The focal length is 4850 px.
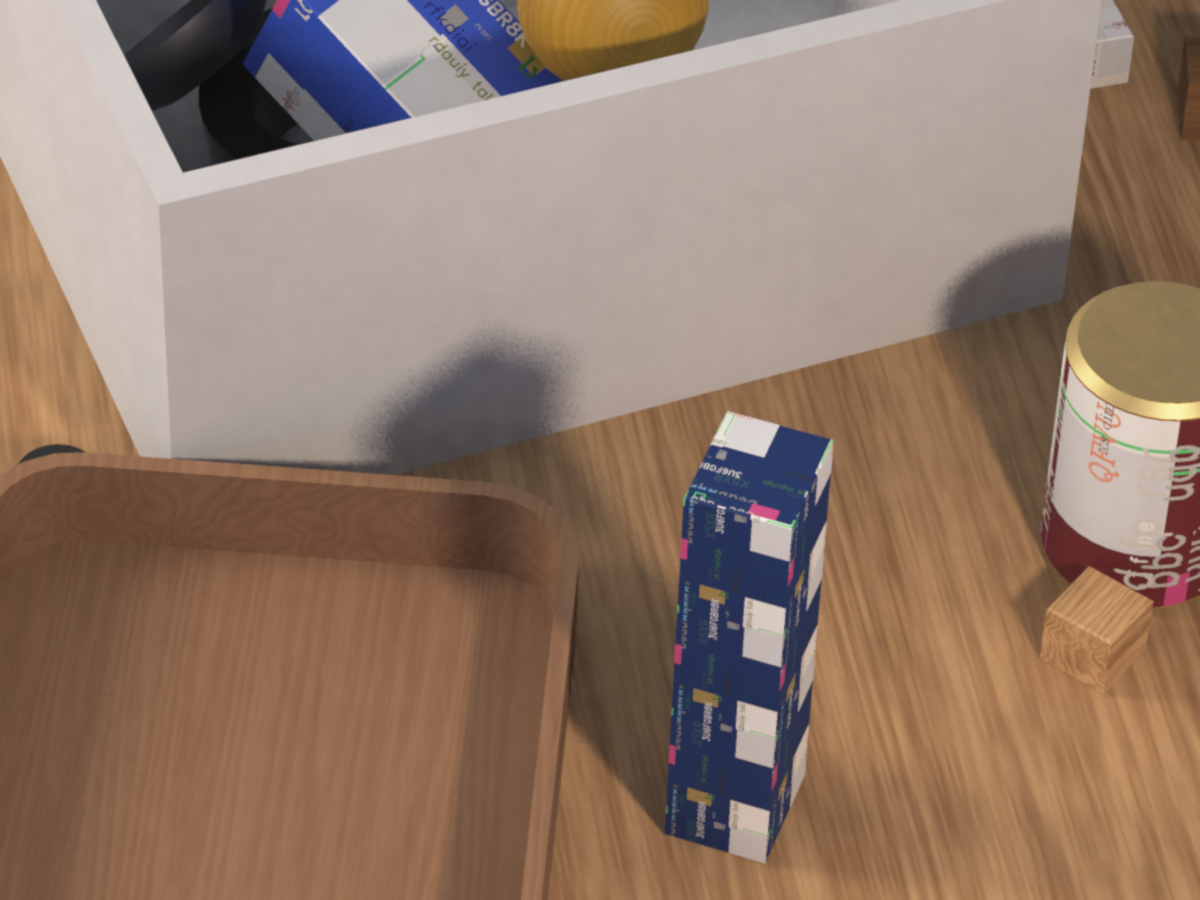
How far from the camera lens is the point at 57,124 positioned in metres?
1.892

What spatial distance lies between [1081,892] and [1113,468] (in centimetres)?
16.2

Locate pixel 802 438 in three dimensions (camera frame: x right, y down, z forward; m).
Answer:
(0.070, -0.004, 1.668)

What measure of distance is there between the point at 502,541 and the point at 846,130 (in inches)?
8.11

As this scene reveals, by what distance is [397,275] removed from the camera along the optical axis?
5.982 feet

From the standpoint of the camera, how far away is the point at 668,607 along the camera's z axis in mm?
1852

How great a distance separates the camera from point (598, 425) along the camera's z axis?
6.300 feet

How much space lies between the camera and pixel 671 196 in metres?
1.851

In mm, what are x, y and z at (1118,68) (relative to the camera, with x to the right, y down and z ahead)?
(221, -163, 2068)

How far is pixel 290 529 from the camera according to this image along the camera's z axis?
1851 mm

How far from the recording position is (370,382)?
185.7cm

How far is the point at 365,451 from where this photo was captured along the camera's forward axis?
6.177 ft

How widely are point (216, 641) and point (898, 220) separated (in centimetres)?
31.8

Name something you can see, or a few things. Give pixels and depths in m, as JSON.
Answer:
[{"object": "cube", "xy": [1096, 629], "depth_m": 1.810}, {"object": "box", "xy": [746, 634], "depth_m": 1.682}]

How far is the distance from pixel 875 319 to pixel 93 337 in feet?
1.024
